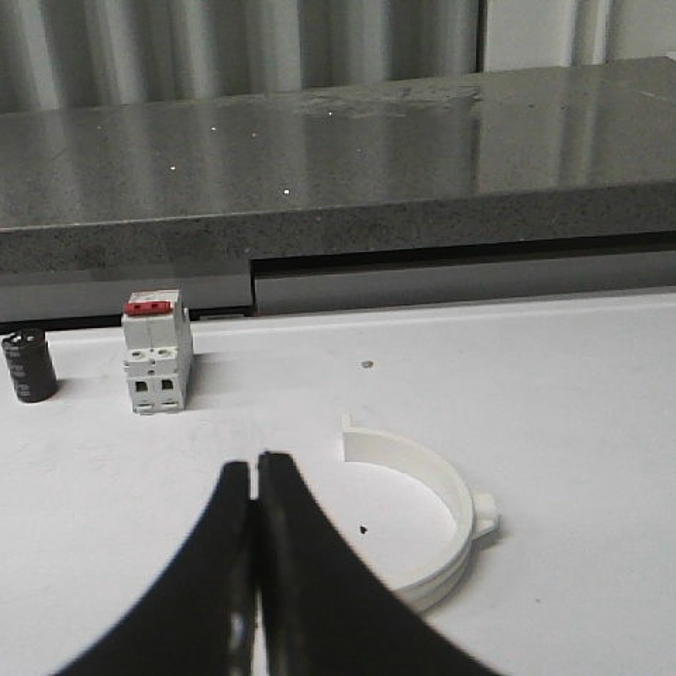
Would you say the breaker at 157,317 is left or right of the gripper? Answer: The answer is left.
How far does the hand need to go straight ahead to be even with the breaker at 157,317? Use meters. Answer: Approx. 0.336 meters.
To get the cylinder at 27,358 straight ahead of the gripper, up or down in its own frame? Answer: Shift down.
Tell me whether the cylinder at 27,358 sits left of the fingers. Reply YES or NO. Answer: YES
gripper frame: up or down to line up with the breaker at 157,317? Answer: Move down.
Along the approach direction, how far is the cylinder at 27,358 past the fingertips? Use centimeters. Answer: 35.0 centimeters more.
